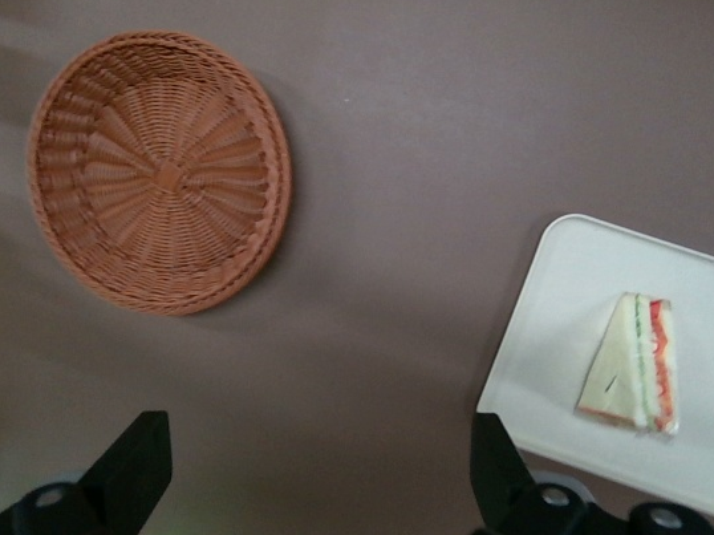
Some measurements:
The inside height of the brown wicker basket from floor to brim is 4.3 cm.
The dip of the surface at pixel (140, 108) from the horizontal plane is 2 degrees.
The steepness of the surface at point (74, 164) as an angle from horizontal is 49 degrees.
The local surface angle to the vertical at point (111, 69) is 33 degrees.
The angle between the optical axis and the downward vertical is 12 degrees.
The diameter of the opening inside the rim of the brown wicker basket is 27.2 cm.
